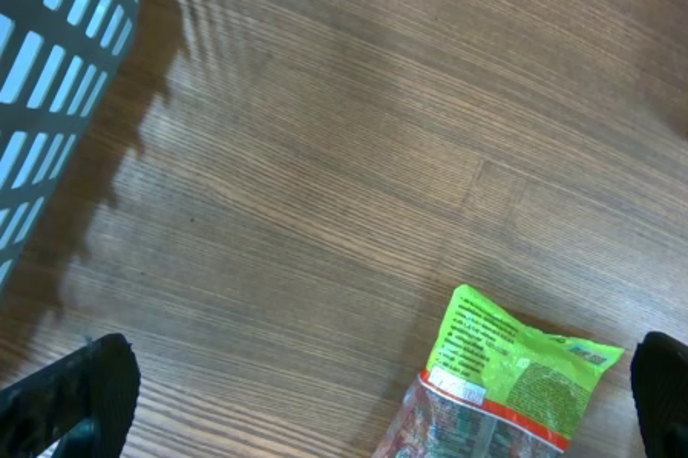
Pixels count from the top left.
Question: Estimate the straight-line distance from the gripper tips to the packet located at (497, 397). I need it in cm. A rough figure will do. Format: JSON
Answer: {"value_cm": 28}

